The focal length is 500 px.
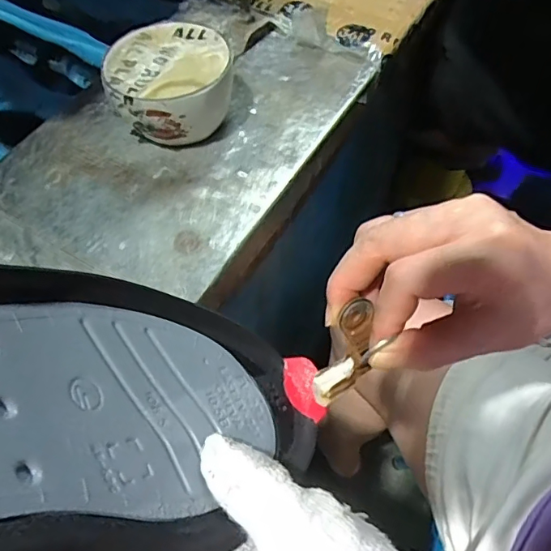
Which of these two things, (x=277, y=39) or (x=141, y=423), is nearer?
(x=141, y=423)

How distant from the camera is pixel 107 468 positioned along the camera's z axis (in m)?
0.17

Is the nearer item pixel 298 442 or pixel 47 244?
pixel 298 442

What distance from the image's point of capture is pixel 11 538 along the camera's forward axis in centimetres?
12.7

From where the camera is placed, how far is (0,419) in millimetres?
151

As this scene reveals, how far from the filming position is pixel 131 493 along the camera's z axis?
0.17 meters

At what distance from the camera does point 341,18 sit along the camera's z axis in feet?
1.77

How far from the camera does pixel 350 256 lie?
0.754ft

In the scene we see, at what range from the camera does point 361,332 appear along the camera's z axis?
0.25 m

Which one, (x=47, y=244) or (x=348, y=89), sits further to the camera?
(x=348, y=89)

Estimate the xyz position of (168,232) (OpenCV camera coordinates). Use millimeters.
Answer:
(-85, -34, 397)

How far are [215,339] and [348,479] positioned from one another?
70.7cm

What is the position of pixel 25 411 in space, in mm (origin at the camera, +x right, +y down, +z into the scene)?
(-80, 43, 160)

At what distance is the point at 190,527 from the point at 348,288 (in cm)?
11.8

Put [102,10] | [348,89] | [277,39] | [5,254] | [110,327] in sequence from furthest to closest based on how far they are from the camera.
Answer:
[102,10] → [277,39] → [348,89] → [5,254] → [110,327]

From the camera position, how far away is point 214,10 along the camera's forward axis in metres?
0.57

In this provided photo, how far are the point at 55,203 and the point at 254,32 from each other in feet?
0.89

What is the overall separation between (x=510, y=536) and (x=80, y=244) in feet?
1.25

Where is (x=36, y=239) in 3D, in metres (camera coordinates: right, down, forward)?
(-0.191, -0.029, 0.401)

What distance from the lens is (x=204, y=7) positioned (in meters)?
0.57

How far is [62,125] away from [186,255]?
0.20 m

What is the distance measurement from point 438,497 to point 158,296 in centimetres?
33.4

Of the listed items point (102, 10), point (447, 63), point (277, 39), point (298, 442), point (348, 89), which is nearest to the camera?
point (298, 442)
